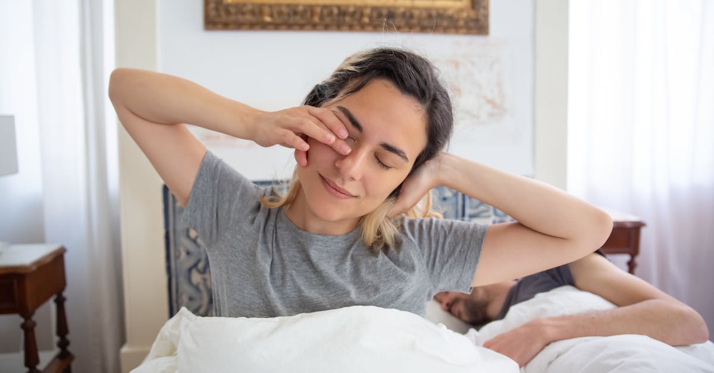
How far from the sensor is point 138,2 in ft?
5.72

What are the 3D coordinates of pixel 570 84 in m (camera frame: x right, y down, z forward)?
(1.08, -0.52, 2.49)

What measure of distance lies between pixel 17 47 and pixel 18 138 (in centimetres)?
38

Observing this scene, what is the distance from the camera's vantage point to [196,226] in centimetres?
109

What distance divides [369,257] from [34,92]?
1841 millimetres

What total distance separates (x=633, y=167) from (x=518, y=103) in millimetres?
1026

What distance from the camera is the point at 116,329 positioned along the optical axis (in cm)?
214

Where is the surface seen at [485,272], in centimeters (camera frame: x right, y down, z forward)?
(28, 19, 107)

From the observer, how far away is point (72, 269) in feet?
7.26

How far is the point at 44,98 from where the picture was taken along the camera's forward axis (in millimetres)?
2051

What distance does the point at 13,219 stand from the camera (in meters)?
2.17

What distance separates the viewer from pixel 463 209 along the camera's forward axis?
6.29 ft

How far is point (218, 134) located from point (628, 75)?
79.7 inches

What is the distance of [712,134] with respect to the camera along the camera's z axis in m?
2.51

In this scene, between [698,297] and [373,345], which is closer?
[373,345]

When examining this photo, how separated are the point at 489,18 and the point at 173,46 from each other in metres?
1.20

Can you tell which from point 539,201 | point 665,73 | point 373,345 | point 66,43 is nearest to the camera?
point 373,345

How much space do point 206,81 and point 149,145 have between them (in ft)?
2.69

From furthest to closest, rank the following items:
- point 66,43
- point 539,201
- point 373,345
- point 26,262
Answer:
point 66,43 → point 26,262 → point 539,201 → point 373,345

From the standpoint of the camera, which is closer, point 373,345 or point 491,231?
point 373,345

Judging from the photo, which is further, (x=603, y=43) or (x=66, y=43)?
(x=603, y=43)

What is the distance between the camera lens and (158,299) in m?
1.88

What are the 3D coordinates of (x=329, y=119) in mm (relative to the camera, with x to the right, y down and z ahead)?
(-52, -126, 922)
